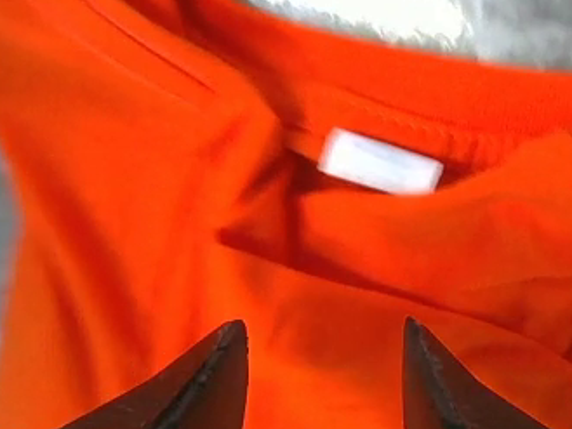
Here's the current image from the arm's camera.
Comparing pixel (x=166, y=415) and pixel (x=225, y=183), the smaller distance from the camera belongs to pixel (x=166, y=415).
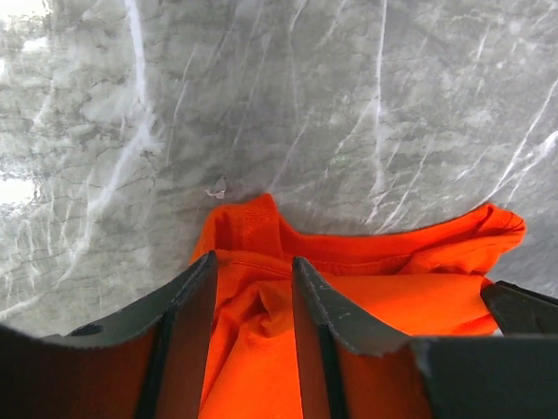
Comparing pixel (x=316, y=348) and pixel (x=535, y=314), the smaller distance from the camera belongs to pixel (x=316, y=348).
